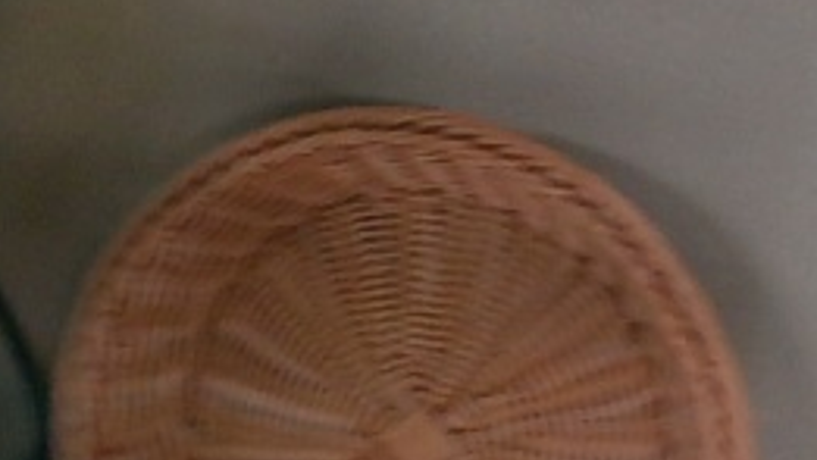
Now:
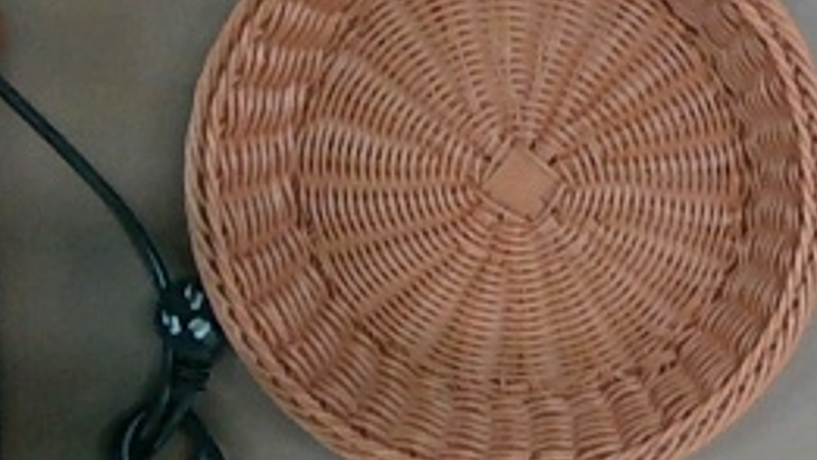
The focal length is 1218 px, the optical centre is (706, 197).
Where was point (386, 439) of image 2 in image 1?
out of view
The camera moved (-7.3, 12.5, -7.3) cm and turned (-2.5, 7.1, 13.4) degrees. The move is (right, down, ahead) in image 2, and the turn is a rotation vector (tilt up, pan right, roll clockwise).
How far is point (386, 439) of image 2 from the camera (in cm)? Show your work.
In image 1: out of view, so can't triangulate
Estimated depth ≈ 57.1 cm
